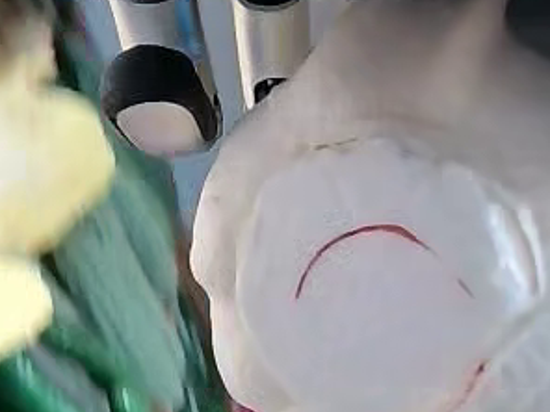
Operator: Find the real distance, not the image one, between the point at (x=441, y=114) and the point at (x=511, y=329).
1) 32 millimetres
2) 15 millimetres
3) 70 millimetres
4) 151 millimetres
Robot: 1
Operator: What's the spatial distance between the point at (x=127, y=64) and the point at (x=255, y=357)?
1) 74 millimetres
2) 42 millimetres
Robot: 1
Operator: camera to the point at (x=467, y=167) distance pls
1) 143 millimetres
2) 75 millimetres
Robot: 2
Operator: Distance of the point at (x=511, y=329) from the lens?
1) 217 millimetres
2) 151 millimetres
3) 105 millimetres
4) 73 millimetres
Robot: 4
Operator: How far from the camera would you say the point at (x=127, y=64) is?
1) 133 millimetres
2) 75 millimetres
Robot: 1
Operator: Along the viewing direction, how far away is the point at (x=255, y=357)?
1) 95 millimetres
2) 60 millimetres
3) 38 millimetres
4) 150 millimetres
Robot: 1
